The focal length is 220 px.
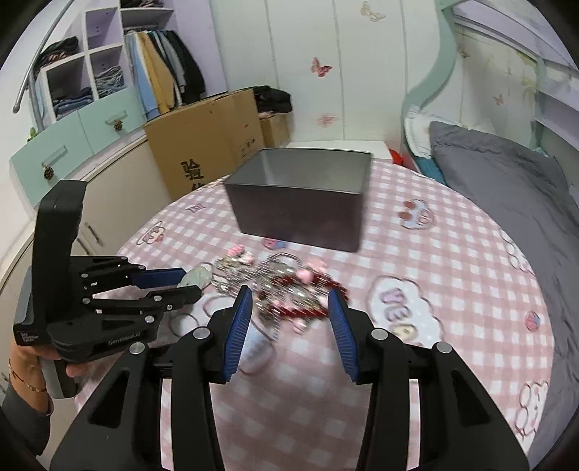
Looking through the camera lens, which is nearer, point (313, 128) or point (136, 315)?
point (136, 315)

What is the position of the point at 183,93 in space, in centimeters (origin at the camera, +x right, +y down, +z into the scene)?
(-60.8, -82.8, 100.2)

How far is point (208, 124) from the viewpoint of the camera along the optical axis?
71.4cm

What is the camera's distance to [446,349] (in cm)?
6.0

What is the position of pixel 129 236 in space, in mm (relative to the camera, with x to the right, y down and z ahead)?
(-712, 1, 819)

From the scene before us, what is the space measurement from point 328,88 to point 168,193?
42.74 inches

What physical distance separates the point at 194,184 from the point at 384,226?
0.91 m

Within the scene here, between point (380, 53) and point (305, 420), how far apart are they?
1.47 meters

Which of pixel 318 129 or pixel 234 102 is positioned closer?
pixel 234 102

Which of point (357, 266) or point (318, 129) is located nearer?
point (357, 266)

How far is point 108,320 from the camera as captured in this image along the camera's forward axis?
10.3 centimetres

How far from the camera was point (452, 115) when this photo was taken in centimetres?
96.1

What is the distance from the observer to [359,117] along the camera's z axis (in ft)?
3.92

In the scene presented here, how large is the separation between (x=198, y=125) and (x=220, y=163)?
18.3cm

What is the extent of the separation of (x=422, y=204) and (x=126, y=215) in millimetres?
1039

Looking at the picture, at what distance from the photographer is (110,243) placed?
0.72 meters

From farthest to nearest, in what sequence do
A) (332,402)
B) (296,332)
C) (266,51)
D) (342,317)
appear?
(266,51), (296,332), (332,402), (342,317)

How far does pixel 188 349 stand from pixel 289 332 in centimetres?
10.8

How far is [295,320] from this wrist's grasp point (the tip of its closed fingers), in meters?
0.05

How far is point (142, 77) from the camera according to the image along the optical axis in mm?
718

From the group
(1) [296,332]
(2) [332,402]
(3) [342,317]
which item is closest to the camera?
(3) [342,317]

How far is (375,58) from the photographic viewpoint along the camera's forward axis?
90.3 centimetres

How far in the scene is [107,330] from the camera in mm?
98

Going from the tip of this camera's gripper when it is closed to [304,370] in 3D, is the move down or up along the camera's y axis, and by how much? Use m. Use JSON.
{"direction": "down", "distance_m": 0.058}

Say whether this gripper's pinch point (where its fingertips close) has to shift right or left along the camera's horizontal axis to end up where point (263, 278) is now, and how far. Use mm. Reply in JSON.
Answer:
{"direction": "left", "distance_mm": 24}

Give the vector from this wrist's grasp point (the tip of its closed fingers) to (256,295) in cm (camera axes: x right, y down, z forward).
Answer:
(-2.9, 1.6, 6.3)

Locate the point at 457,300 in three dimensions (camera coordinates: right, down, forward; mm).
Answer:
(148, 56, 149)
